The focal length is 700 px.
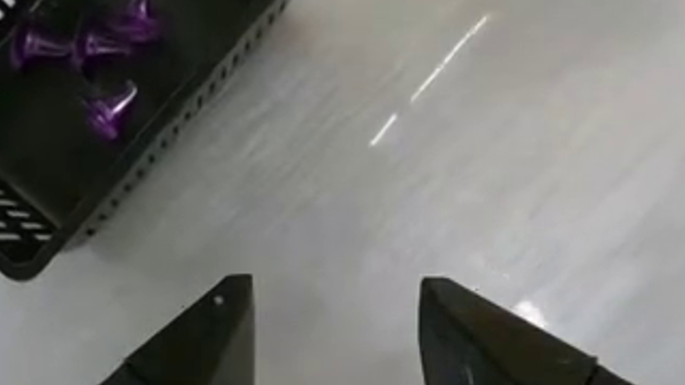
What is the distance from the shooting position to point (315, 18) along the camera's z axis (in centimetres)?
27.6

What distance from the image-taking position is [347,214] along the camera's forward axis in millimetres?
260

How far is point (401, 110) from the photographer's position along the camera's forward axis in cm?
26.9

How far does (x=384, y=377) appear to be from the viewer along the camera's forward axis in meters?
0.25

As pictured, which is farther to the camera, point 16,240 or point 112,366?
point 112,366

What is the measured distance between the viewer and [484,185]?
26.3cm

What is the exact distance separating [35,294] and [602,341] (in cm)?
20.6

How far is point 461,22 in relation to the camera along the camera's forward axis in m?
0.28

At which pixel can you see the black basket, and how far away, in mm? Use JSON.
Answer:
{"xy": [67, 31], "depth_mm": 268}

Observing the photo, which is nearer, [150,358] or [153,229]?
[150,358]

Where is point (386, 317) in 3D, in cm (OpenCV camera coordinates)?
(1.5, 4.5, 25.2)

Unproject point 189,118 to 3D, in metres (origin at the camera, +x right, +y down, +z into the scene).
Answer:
(-0.060, -0.029, 0.265)

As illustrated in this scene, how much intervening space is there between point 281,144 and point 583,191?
113mm

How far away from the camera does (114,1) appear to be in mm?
271

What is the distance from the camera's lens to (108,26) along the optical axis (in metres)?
0.27

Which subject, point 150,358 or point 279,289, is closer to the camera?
point 150,358

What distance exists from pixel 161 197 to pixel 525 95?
144 mm

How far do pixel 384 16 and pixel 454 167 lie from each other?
0.07 m
